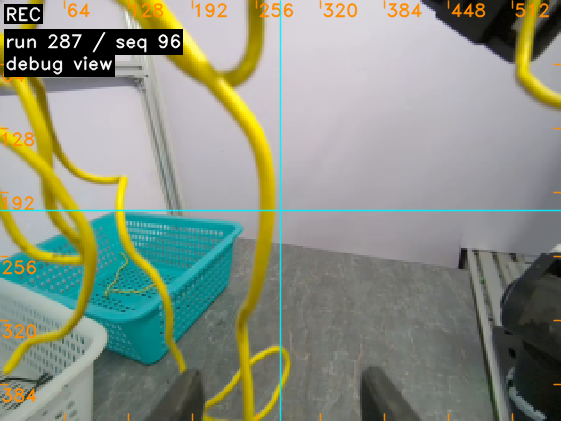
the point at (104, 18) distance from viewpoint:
66.5 cm.
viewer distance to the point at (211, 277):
48.0 cm.
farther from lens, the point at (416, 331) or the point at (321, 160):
The point at (321, 160).
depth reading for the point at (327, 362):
38.1 cm.
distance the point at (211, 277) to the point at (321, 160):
33.0 cm.
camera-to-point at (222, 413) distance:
33.1 cm.
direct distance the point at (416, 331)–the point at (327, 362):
13.5 cm.
